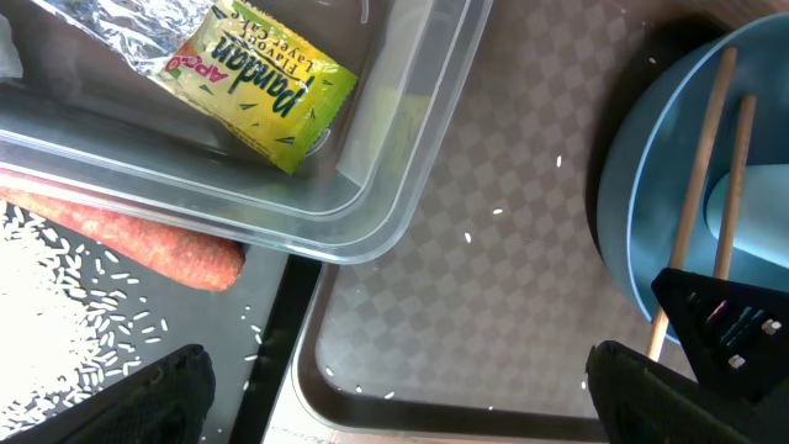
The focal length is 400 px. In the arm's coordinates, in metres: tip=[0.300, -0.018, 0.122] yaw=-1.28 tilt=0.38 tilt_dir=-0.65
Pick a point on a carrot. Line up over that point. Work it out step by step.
Carrot: at (190, 257)
Where the gripper would land: (320, 231)
Offset right in the image: about -0.059 m
Offset up in the image: about 0.000 m
Image right, in the arm's axes = (cos(yaw), sin(yaw)) = (cos(-1.28), sin(-1.28)) = (0.287, -0.958)
Image up, in the arm's axes = (-sin(yaw), cos(yaw)) = (0.958, 0.287)
Move = offset right * image right + offset up * image up = -0.059 * (0.287, -0.958) + 0.000 * (0.958, 0.287) = (-0.017, 0.057) m
Goal = tip + move = (0.300, -0.018) + (-0.017, 0.057) = (0.283, 0.039) m
Length of the move = sqrt((-0.017)^2 + 0.057^2) = 0.059 m
Lined up before moving (within 0.02 m)? 0.059 >= 0.02, so no
